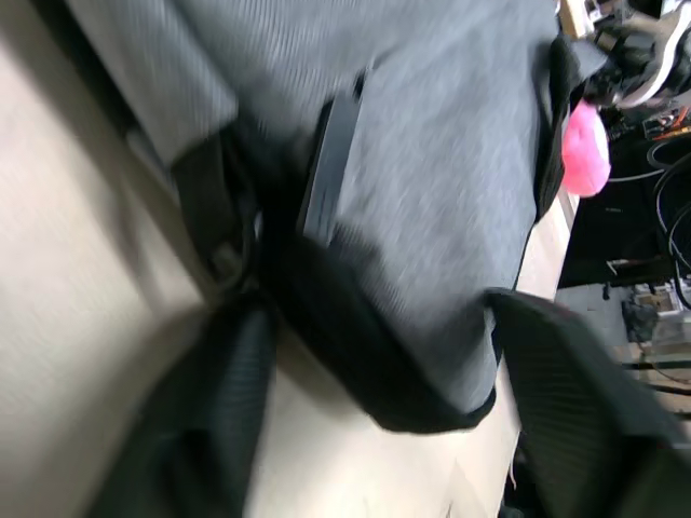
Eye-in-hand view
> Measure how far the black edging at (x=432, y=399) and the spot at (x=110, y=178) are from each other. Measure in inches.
The distance is about 3.0 inches.
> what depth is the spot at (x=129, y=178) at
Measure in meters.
Around 0.082 meters.
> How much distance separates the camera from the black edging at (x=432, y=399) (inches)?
About 3.5 inches from the camera.
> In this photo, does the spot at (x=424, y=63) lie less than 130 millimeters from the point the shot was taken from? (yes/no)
Yes
